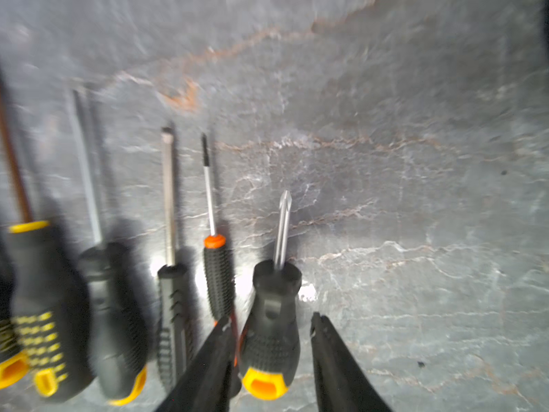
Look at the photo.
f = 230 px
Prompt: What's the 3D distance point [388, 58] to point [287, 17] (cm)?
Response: ~5.0 cm

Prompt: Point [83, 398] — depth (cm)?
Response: I'd say 16.3 cm.

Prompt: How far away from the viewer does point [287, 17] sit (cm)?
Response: 10.4 cm from the camera.

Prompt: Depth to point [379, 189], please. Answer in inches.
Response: Roughly 4.8 in.

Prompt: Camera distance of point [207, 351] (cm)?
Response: Looks like 7.5 cm.

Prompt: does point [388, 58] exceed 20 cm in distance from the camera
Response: no

